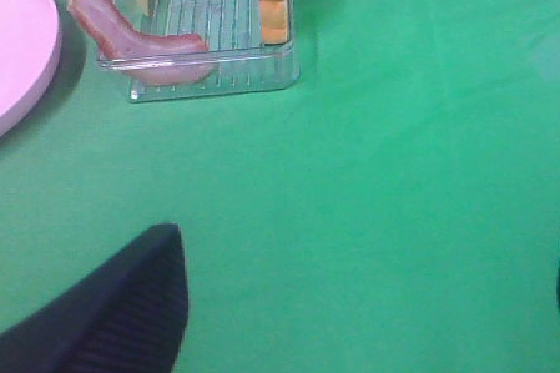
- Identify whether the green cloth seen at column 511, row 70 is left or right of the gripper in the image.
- Relative to my fingers, the green cloth seen at column 511, row 70 is on my right.
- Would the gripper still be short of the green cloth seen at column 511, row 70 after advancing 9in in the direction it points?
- Yes
